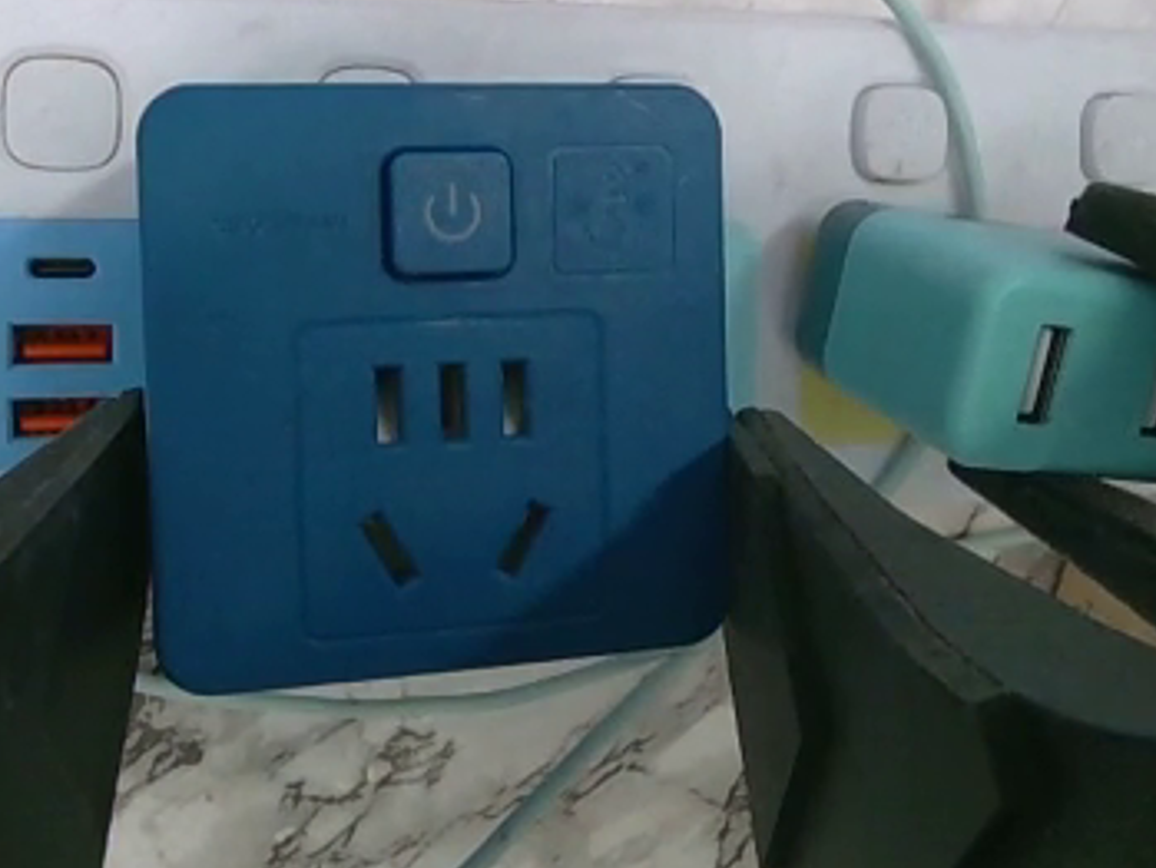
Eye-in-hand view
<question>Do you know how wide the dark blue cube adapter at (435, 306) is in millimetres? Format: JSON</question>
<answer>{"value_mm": 57}</answer>
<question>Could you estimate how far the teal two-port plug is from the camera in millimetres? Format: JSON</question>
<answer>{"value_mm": 153}</answer>
